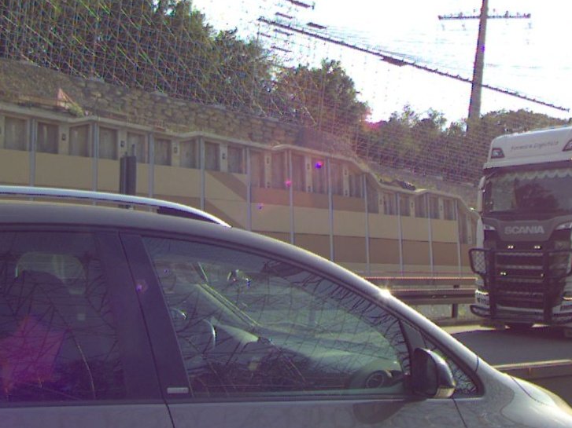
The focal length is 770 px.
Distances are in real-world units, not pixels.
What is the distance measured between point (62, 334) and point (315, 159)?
72.2m

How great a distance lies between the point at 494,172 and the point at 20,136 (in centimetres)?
4645

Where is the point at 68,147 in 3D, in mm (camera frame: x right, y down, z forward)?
(-16610, -4930, 57653)

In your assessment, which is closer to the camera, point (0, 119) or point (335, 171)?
point (0, 119)

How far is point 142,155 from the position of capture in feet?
201

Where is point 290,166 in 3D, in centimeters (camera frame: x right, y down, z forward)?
(20, -427, 7281)

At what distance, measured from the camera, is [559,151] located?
14.4 m

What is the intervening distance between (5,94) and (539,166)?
49282 mm

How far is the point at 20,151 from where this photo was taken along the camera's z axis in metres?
54.3

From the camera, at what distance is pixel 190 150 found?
213ft

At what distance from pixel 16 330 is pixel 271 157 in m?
68.2

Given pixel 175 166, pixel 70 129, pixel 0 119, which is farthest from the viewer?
pixel 175 166

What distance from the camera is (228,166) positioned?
66.8 m

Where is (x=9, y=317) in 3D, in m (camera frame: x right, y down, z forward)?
(-1.15, 0.41, 3.08)

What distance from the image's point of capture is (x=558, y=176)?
54.7ft

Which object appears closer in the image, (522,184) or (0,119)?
(522,184)

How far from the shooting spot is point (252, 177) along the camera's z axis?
227 ft

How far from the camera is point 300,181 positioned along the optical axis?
238ft

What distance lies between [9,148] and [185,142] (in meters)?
15.9

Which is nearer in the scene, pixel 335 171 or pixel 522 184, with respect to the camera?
pixel 522 184

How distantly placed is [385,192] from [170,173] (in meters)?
27.1

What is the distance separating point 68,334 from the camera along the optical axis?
3.28 m

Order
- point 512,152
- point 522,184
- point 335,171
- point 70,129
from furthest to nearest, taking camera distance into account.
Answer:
point 335,171
point 70,129
point 522,184
point 512,152
